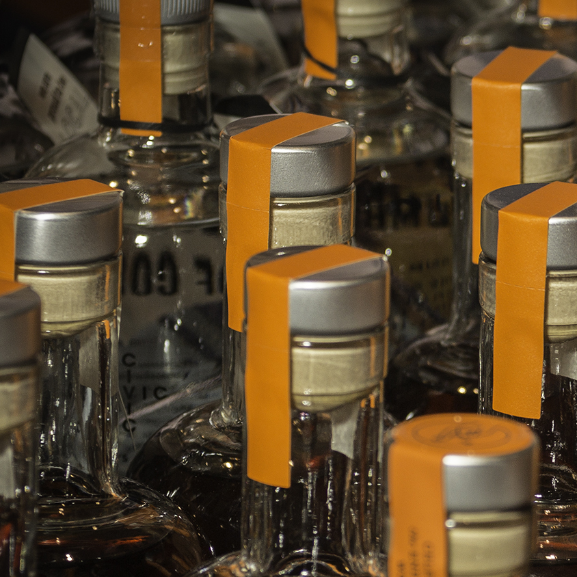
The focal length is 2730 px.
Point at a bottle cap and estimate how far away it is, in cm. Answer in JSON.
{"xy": [334, 295], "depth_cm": 61.5}
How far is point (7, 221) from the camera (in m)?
0.67
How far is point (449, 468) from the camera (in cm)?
58.3
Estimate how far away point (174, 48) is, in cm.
81.5
